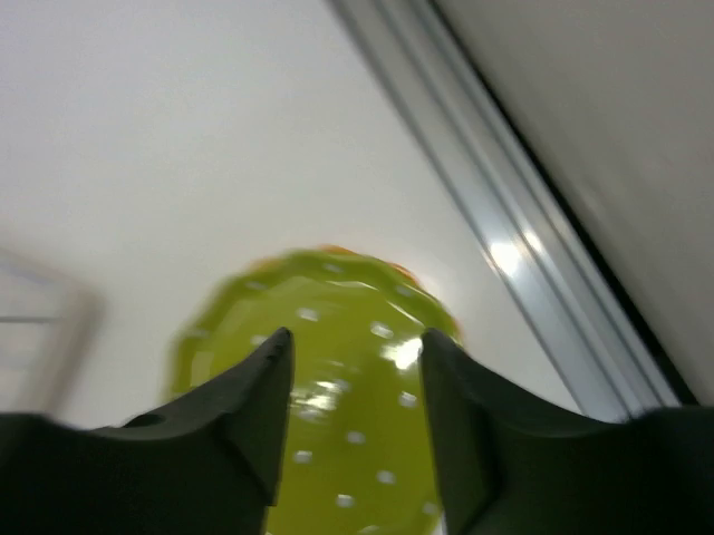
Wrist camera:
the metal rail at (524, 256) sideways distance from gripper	0.12 m to the right
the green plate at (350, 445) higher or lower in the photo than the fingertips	lower
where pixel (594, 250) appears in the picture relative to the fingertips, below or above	above
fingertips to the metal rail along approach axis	0.13 m
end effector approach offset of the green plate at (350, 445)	0.02 m
